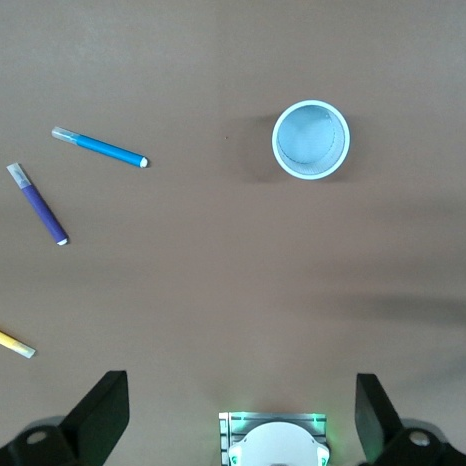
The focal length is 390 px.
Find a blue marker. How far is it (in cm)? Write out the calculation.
Position in the image: (60, 134)
Endpoints: (52, 130), (147, 163)
Apparent size = √((147 - 52)² + (163 - 130)²) = 101 px
True size ≈ 14.1 cm
Depth = focal length · true size / apparent size = 390 · 14.1 / 101 = 54.4 cm
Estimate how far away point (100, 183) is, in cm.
56.7
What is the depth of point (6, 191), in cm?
57.3
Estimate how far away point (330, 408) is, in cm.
69.8
